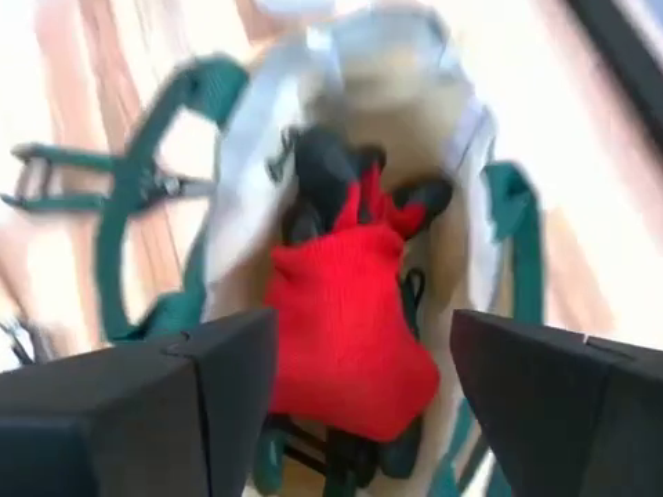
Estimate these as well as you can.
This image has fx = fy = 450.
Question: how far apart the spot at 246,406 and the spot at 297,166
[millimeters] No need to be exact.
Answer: 140

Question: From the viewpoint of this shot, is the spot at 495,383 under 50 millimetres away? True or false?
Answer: false

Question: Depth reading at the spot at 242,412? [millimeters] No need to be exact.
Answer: 80

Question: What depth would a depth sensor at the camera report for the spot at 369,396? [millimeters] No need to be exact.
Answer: 164

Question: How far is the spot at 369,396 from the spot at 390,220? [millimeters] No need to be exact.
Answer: 84

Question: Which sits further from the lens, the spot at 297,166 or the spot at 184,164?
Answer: spot at 184,164

